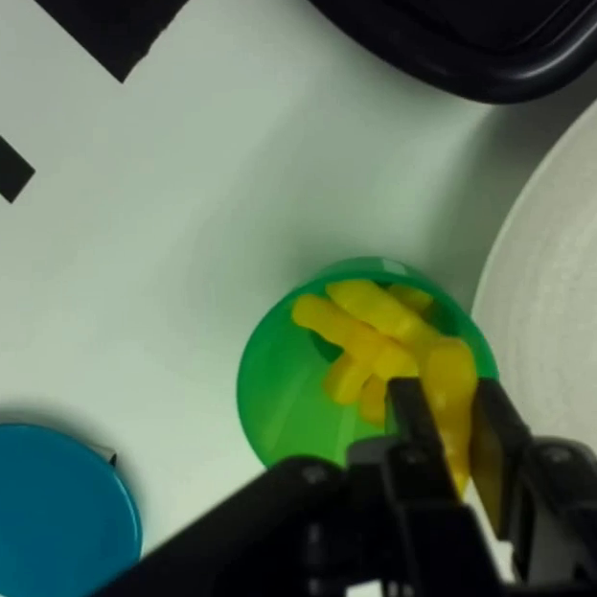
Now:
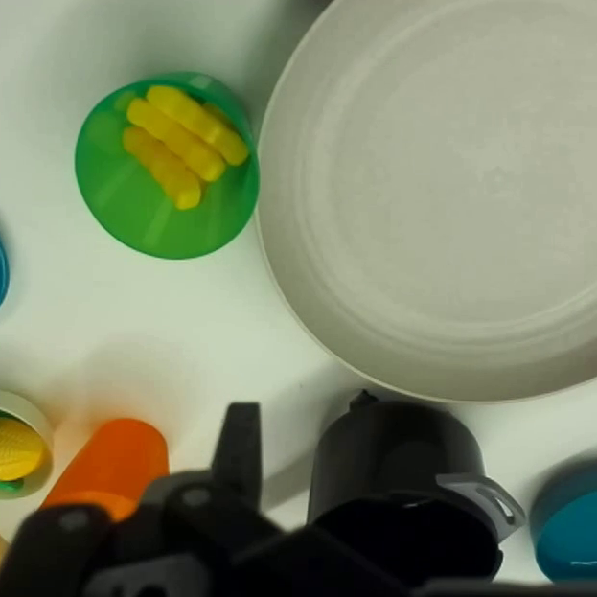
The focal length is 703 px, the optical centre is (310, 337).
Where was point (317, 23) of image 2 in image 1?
[544, 167]
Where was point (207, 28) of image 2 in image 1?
[378, 201]
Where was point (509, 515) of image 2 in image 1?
out of view
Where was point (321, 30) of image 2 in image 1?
[547, 175]
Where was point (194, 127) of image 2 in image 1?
[381, 324]
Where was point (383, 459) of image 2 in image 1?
out of view
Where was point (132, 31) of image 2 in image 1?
[285, 219]
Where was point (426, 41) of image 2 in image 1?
out of view
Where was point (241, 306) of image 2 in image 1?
hidden
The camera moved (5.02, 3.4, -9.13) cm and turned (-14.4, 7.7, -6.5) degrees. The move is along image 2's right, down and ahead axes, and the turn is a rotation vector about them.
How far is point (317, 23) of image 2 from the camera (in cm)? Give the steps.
Match in image 1: (544, 167)
Lens distortion: small
With the camera's turn undone = (544, 167) rotated by (14.4, -7.7, 6.5) degrees = (488, 0)
Disparity in x = 488 - 317 = 171 px
Pixels from centre = 488 - 310 = 178 px
Depth = (focal length * move right - pixels from centre * move ahead) / disparity = (703 * 5.02 - 178 * (-9.13)) / 171 = (3529.06 - (-1625.14)) / 171 = 5154.2 / 171 = 30.1 cm
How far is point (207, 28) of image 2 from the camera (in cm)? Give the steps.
Match in image 1: (378, 201)
Lens distortion: small
With the camera's turn undone = (378, 201) rotated by (14.4, -7.7, 6.5) degrees = (311, 10)
Disparity in x = 311 - 207 = 104 px
Pixels from centre = 311 - 310 = 1 px
Depth = (focal length * move right - pixels from centre * move ahead) / disparity = (703 * 5.02 - 1 * (-9.13)) / 104 = (3529.06 - (-9.13)) / 104 = 3538.19 / 104 = 34.0 cm
